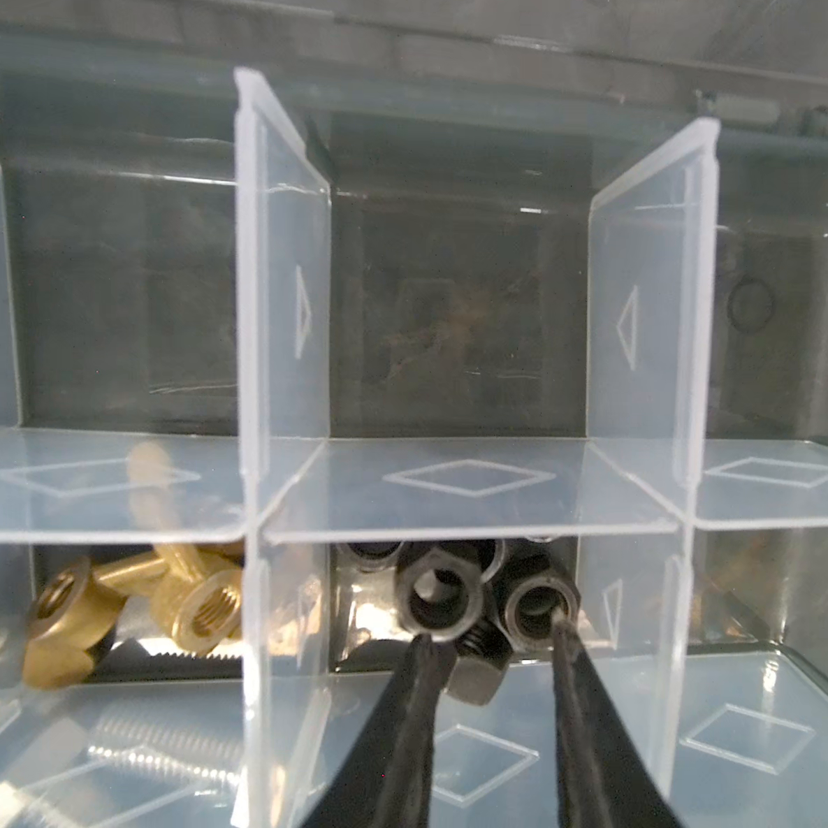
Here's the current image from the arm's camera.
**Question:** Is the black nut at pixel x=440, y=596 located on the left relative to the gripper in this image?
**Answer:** yes

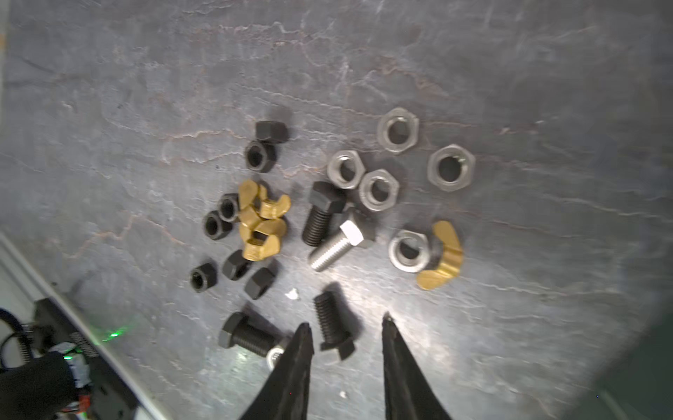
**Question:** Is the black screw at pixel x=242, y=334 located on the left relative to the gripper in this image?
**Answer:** yes

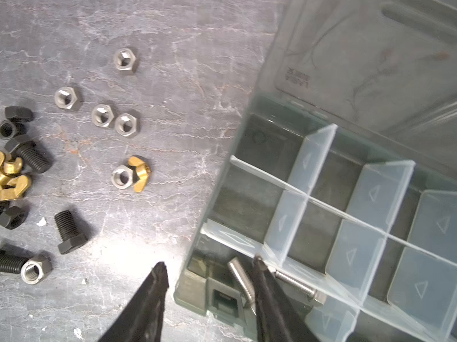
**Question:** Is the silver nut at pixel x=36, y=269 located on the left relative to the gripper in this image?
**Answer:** yes

